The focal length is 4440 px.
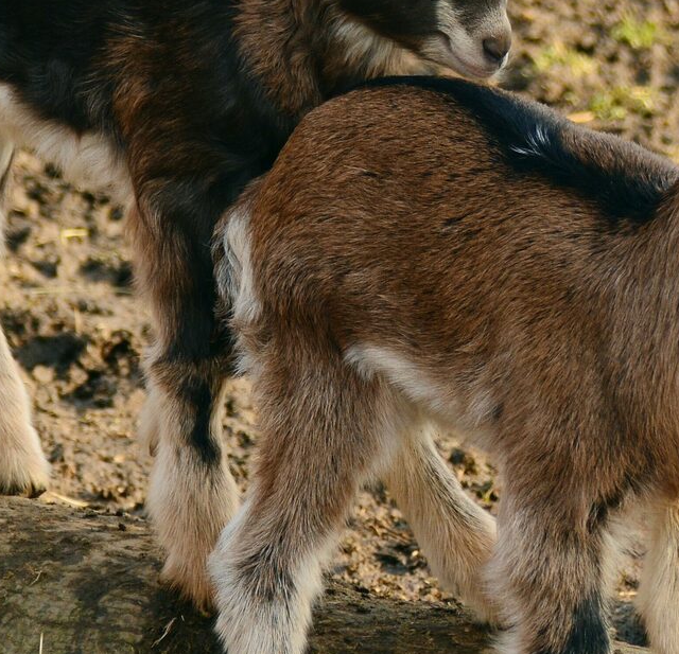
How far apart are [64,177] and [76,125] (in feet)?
14.2

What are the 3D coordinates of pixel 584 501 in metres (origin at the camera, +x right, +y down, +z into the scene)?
(0.53, 0.38, 9.71)

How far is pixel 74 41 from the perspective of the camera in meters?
11.7

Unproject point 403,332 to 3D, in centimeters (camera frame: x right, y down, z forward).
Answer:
(15, 1, 1031)

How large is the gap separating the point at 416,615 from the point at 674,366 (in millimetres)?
1589

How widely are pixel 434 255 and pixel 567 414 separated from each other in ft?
2.10

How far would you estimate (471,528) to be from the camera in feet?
36.8

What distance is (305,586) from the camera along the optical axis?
1031 centimetres

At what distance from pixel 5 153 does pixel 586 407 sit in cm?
359

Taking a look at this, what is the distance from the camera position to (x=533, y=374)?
32.4ft

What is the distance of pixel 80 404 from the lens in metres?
13.9

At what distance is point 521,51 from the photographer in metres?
17.3

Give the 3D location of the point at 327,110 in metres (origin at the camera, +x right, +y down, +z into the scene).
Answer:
(-0.03, -0.52, 10.63)

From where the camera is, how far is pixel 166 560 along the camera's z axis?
1098 centimetres

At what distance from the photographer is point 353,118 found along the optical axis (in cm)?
1049

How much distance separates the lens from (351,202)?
408 inches

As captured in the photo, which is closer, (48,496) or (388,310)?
(388,310)

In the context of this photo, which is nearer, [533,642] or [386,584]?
[533,642]

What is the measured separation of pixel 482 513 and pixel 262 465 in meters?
0.93

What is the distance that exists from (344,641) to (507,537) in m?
0.97
